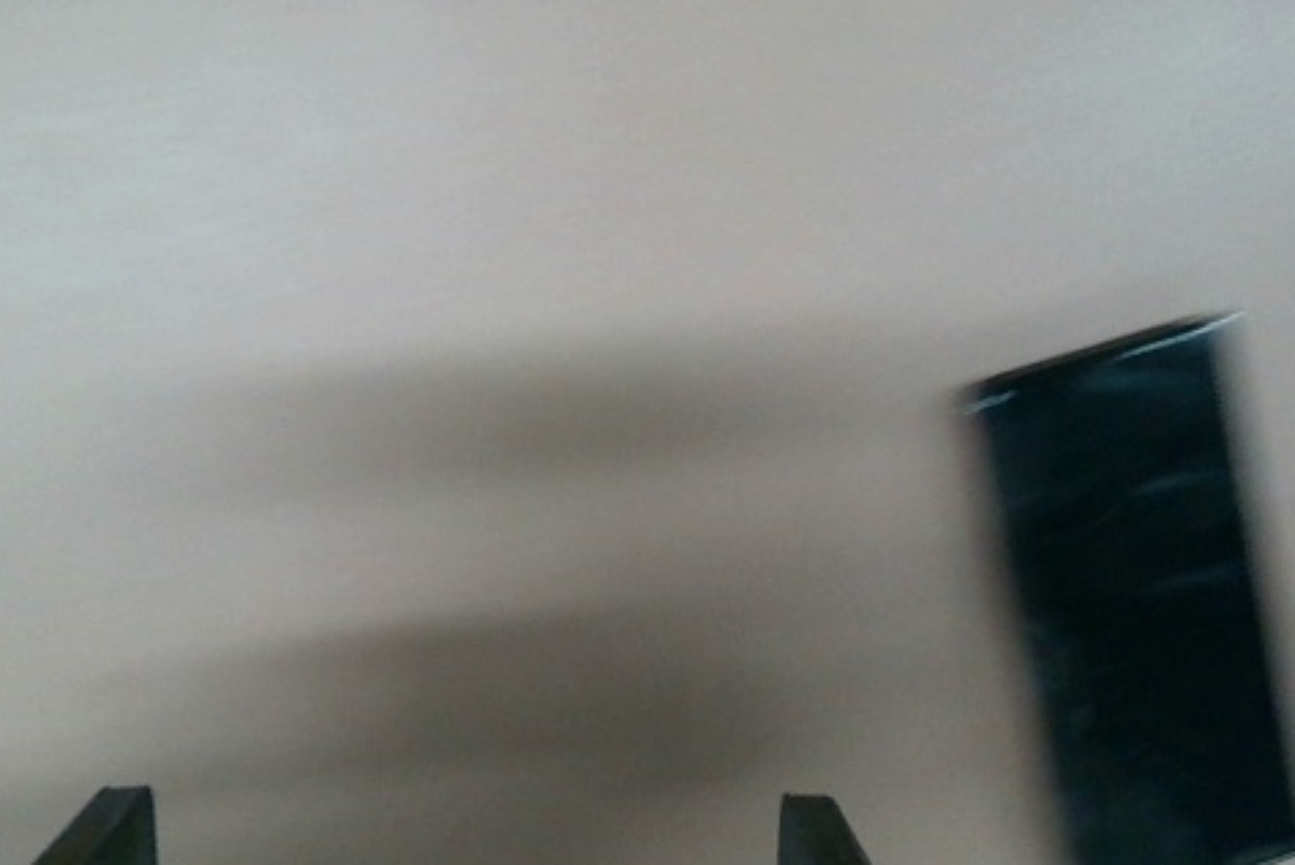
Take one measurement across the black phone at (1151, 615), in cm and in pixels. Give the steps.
Physical size ≈ 6.4 cm
Opposite edges: (1025, 644), (1257, 591)
Size in pixels = sqrt((1257 - 1025)^2 + (644 - 591)^2) = 238 px
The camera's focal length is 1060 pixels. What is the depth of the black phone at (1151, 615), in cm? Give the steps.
Depth = focal length * physical size / size in pixels = 1060 * 6.4 / 238 = 28.5 cm
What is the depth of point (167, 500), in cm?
25.5
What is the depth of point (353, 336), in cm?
25.6
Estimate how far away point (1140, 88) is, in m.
0.276
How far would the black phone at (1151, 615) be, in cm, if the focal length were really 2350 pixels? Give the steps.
Depth = focal length * physical size / size in pixels = 2350 * 6.4 / 238 = 63.2 cm
